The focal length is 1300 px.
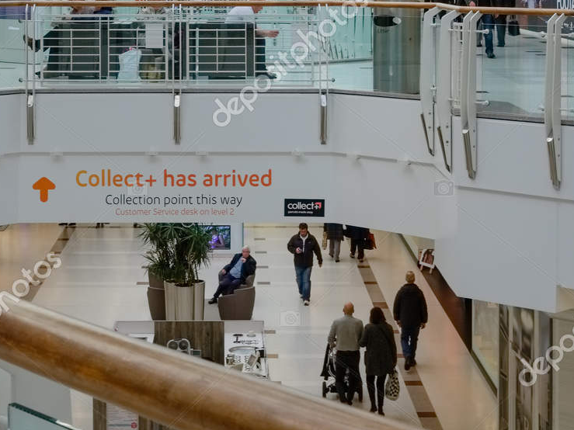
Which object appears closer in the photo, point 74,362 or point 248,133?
point 74,362

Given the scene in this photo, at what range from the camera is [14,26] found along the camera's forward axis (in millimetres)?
12926

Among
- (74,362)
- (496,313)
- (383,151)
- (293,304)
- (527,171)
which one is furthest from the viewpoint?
(293,304)

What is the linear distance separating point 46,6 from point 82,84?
0.88 meters

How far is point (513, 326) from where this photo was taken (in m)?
15.8

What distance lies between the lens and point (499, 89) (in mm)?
10760

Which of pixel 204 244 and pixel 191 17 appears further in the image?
pixel 204 244

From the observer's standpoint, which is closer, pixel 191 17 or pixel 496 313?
pixel 191 17

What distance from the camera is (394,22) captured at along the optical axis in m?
12.7

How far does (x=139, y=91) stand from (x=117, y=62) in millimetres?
378

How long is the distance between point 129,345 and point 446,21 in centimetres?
1039

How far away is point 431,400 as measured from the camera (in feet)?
53.7

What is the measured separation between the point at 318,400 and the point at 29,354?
36 cm

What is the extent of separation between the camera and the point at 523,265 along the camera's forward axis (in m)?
10.7

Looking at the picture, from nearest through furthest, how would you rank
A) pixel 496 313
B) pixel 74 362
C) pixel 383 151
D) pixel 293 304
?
pixel 74 362 → pixel 383 151 → pixel 496 313 → pixel 293 304

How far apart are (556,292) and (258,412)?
9.73 meters

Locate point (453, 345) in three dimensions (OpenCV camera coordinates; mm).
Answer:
(2477, 1930, 19516)

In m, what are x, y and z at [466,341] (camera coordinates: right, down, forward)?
(2.67, 1.88, 19.59)

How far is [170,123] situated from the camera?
1324 centimetres

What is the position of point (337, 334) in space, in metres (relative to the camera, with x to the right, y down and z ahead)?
(0.58, 1.38, 15.19)

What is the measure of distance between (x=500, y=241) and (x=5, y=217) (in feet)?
16.9

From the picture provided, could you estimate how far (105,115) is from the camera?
13.2m

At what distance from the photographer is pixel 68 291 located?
72.5 feet
